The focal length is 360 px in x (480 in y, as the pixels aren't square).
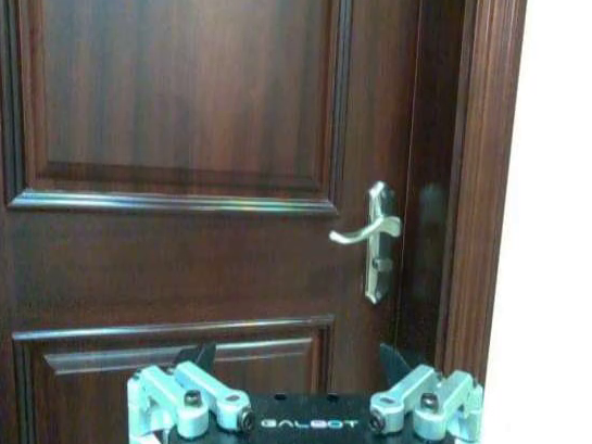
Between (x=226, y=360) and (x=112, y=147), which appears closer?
(x=112, y=147)

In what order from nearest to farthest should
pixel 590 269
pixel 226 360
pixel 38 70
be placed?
pixel 38 70 < pixel 226 360 < pixel 590 269

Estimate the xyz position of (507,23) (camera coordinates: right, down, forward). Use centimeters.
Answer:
(26.7, -18.9, 46.6)

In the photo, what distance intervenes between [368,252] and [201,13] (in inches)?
13.68

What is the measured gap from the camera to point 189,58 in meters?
0.463

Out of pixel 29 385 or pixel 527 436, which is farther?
pixel 527 436

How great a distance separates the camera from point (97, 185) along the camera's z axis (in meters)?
0.441

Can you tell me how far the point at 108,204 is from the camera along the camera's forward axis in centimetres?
44.5

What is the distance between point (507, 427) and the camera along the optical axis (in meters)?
0.549

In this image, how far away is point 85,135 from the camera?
1.420 feet

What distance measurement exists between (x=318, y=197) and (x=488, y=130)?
23.1 cm

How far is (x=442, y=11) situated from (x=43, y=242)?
0.578 m

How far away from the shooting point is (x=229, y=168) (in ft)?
1.602

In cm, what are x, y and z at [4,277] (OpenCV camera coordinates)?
(-36.1, 5.1, 41.6)

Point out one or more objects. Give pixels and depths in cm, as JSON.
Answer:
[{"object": "silver door handle", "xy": [369, 230], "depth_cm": 51.4}]

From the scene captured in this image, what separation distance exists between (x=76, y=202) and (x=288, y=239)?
282mm

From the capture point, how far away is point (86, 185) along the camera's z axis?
437mm

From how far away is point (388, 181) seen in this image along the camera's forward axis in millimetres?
557
